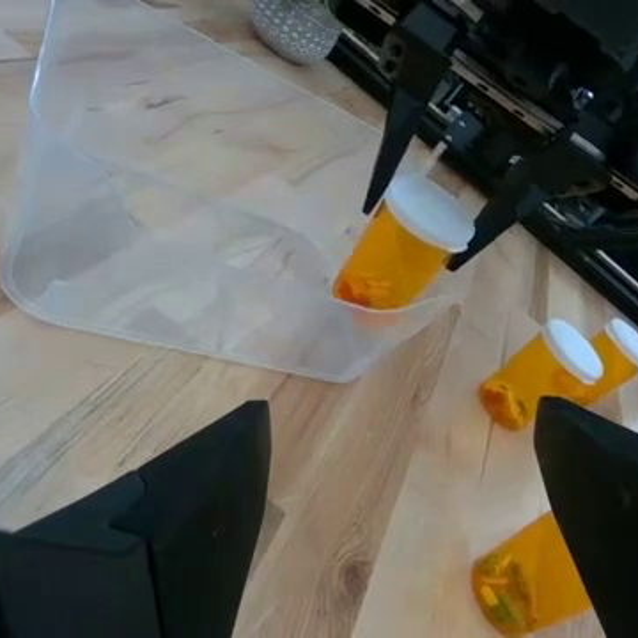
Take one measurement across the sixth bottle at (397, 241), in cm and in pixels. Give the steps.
Physical size ≈ 4.0 cm
Edge pixels: (369, 225), (444, 269)
Apparent size = √((444 − 369)² + (269 − 225)²) = 87 px
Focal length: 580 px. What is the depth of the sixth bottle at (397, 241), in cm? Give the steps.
Distance from the camera = focal length × physical size ÷ apparent size = 580 × 4.0 ÷ 87 = 26.7 cm
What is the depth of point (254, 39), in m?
0.569
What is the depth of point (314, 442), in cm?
26.4
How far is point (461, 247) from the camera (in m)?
0.260
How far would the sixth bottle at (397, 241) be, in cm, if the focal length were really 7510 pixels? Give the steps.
Distance from the camera = focal length × physical size ÷ apparent size = 7510 × 4.0 ÷ 87 = 345.3 cm
